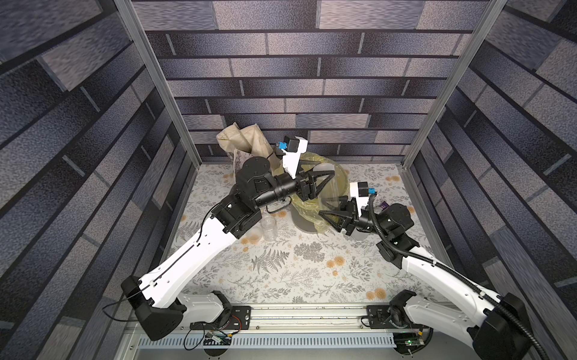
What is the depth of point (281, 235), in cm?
95.8
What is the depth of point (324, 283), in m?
0.832
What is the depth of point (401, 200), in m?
1.078
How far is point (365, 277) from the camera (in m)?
0.845
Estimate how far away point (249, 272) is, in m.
0.860
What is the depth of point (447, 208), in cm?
94.5
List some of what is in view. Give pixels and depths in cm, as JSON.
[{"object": "small clear bean jar", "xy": [270, 232], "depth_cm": 93.9}, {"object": "grey trash bin base", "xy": [309, 225], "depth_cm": 72.5}]
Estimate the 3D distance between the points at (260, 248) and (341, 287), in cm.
35.4
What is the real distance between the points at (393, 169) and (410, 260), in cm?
77.2
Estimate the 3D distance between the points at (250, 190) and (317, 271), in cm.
56.8
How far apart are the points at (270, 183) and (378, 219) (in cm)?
31.9
